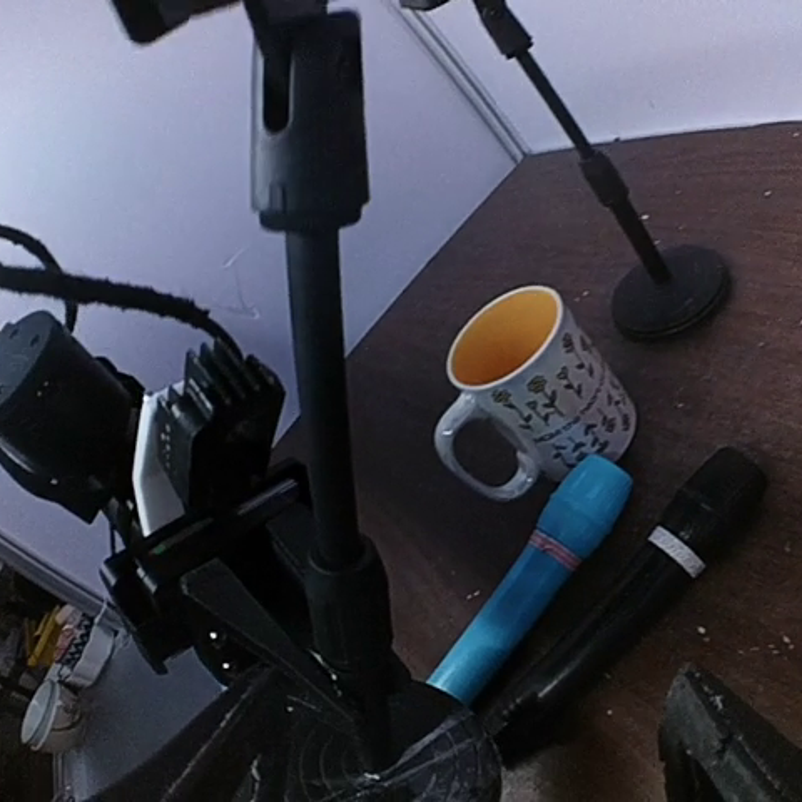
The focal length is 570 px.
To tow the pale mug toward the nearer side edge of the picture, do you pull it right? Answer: yes
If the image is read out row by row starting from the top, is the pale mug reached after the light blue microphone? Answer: no
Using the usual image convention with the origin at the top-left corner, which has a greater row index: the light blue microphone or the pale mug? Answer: the light blue microphone
